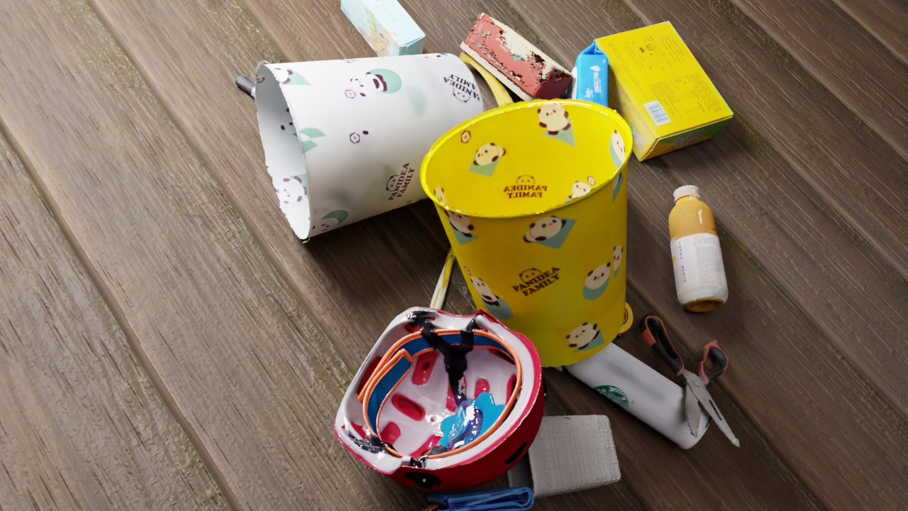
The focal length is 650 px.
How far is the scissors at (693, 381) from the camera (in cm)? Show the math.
Opposite edges: (643, 317), (739, 446)
Physical span across the view ≈ 21.0 cm
Span in the image = √((739 − 643)² + (446 − 317)²) = 161 px
Distance from the camera = focal length × physical span / span in the image = 650 × 21.0 / 161 = 84.8 cm
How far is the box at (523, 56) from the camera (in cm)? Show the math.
Opposite edges: (471, 27), (563, 94)
Physical span across the view ≈ 17.7 cm
Span in the image = √((563 − 471)² + (94 − 27)²) = 114 px
Distance from the camera = focal length × physical span / span in the image = 650 × 17.7 / 114 = 100.9 cm
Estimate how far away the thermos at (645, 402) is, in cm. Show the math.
Opposite edges: (590, 356), (705, 433)
Physical span across the view ≈ 18.0 cm
Span in the image = √((705 − 590)² + (433 − 356)²) = 138 px
Distance from the camera = focal length × physical span / span in the image = 650 × 18.0 / 138 = 84.8 cm
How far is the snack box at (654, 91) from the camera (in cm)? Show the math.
Opposite edges: (630, 30), (691, 145)
Physical span across the view ≈ 21.3 cm
Span in the image = √((691 − 630)² + (145 − 30)²) = 130 px
Distance from the camera = focal length × physical span / span in the image = 650 × 21.3 / 130 = 106.5 cm
